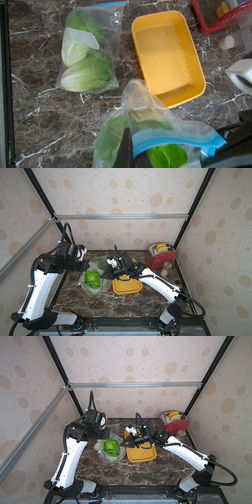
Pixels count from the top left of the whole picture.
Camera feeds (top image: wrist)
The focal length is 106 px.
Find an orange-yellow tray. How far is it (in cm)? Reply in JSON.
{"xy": [166, 57], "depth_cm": 49.3}
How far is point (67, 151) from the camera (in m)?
0.382
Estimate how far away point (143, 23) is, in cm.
45.3
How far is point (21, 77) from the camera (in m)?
0.384
